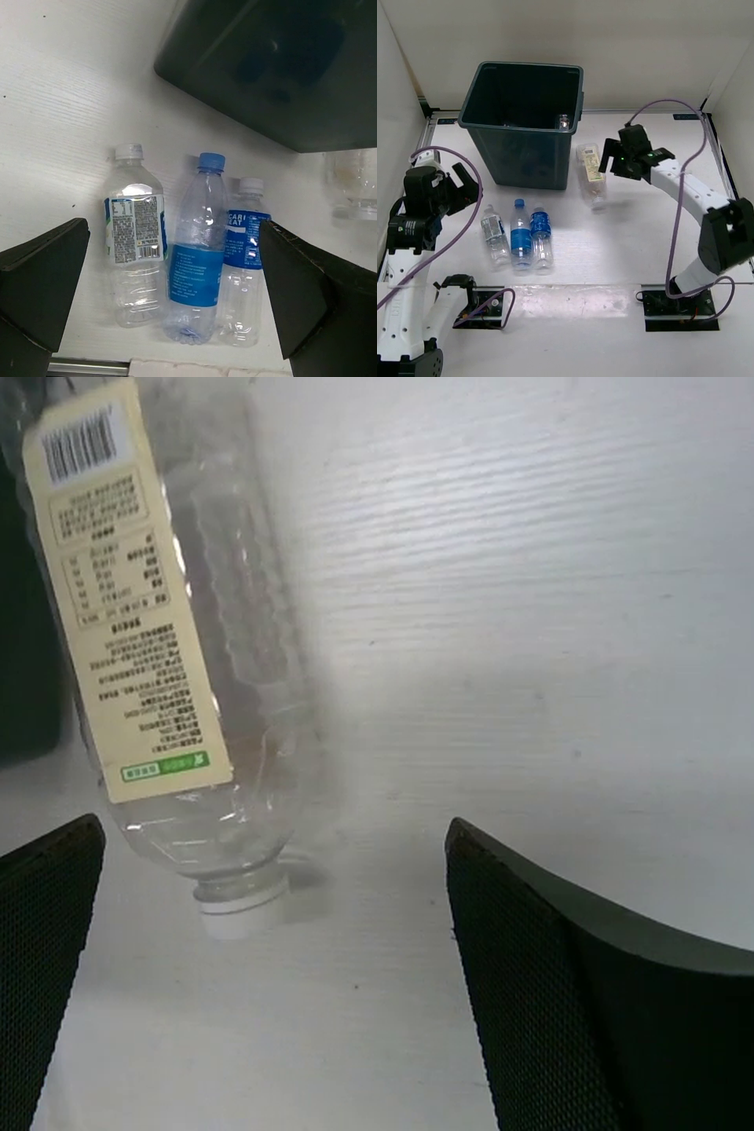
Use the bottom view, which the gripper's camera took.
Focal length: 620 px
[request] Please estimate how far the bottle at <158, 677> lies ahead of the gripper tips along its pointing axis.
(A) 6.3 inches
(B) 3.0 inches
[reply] B
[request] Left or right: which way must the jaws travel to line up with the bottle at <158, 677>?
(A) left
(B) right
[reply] A
